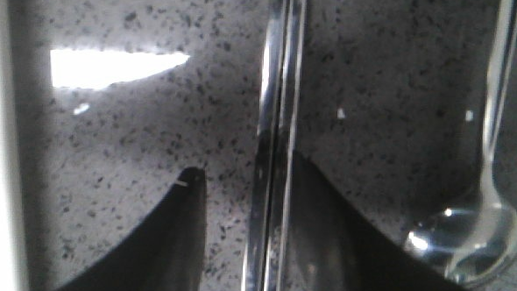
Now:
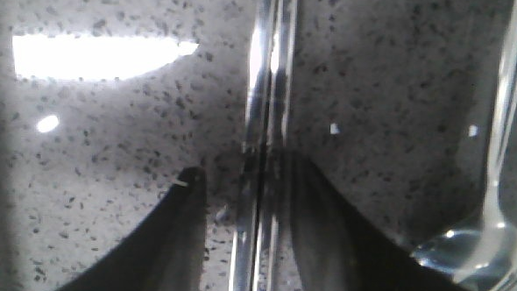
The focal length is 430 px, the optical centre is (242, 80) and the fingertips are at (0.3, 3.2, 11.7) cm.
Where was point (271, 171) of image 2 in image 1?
[283, 153]
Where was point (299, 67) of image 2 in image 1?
[308, 55]
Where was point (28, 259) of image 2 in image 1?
[58, 237]
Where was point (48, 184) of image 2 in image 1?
[79, 165]
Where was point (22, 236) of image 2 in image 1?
[53, 214]
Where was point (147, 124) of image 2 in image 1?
[171, 109]
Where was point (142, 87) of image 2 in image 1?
[167, 74]
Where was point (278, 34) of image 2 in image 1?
[289, 25]
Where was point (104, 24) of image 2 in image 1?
[134, 17]
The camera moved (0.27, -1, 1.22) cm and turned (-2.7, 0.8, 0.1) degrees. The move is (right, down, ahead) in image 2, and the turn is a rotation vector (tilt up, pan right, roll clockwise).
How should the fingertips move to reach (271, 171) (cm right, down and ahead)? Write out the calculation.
In image 1: (283, 153)
Lens distortion: small
Without the rotation = (283, 153) rotated by (2.7, -0.8, -0.1) degrees = (277, 132)
Shift in y = 132 − 171 = -39 px
Pixels from centre = 132 − 80 = 52 px
Depth = (focal length × move down − pixels from centre × move ahead) / shift = (430 × (-1) − 52 × 1.22) / (-39) = (-430 − 63.44) / (-39) = -493.44 / (-39) = 12.7 cm
Right of the camera = (x − centre x) × depth / focal length = (271 − 242) × 12.7 / 430 = 0.9 cm
Down from the camera = (y − centre y) × depth / focal length = (171 − 80) × 12.7 / 430 = 2.7 cm
From the fingertips = (right, down, depth) − fingertips = (0.9, 2.7, 12.7) − (0.3, 3.2, 11.7) = (0.6, -0.5, 1.0) cm
Would closing now pinch that exact spot? maybe
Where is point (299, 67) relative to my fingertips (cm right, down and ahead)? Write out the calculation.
In image 1: (308, 55)
Lens distortion: small
Without the rotation = (308, 55) rotated by (2.7, -0.8, -0.1) degrees = (302, 35)
Shift in y = 35 − 67 = -32 px
Pixels from centre = 35 − 80 = -45 px
Depth = (focal length × move down − pixels from centre × move ahead) / shift = (430 × (-1) − (-45) × 1.22) / (-32) = (-430 − (-54.9)) / (-32) = -375.1 / (-32) = 11.7 cm
Right of the camera = (x − centre x) × depth / focal length = (299 − 242) × 11.7 / 430 = 1.6 cm
Down from the camera = (y − centre y) × depth / focal length = (67 − 80) × 11.7 / 430 = -0.4 cm
From the fingertips = (right, down, depth) − fingertips = (1.6, -0.4, 11.7) − (0.3, 3.2, 11.7) = (1.3, -3.6, 0.0) cm
Would closing now pinch that exact spot? no
